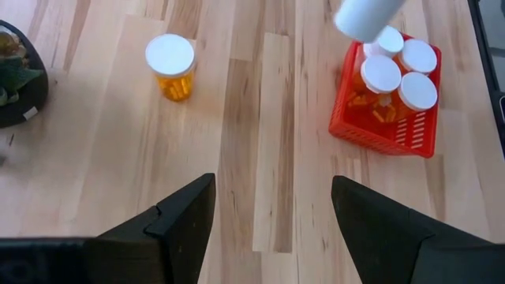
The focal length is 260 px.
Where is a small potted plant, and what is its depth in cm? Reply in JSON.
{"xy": [24, 75], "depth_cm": 20.0}
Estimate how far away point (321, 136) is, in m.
0.32
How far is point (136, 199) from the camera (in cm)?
26.2
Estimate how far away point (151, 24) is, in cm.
32.1
